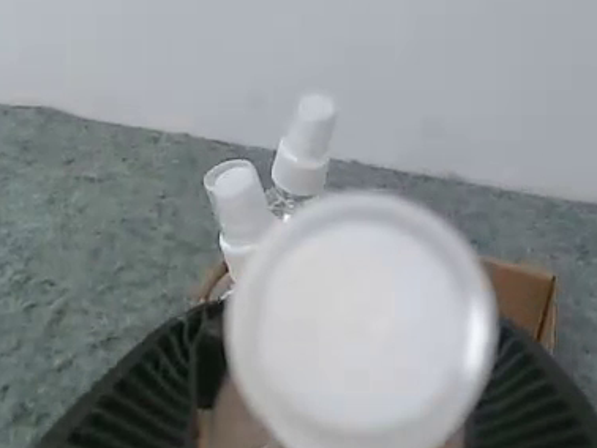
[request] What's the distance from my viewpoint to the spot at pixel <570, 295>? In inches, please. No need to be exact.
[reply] Estimated at 16 inches.
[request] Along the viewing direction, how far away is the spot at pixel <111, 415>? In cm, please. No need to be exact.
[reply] Around 10 centimetres.
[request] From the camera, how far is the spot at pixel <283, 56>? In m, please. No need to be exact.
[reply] 0.48 metres.
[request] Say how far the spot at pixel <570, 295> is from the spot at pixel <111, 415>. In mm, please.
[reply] Roughly 362 millimetres.
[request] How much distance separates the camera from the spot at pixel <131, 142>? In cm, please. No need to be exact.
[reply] Close to 53 centimetres.
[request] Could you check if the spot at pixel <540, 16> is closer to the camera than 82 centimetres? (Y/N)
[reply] Y
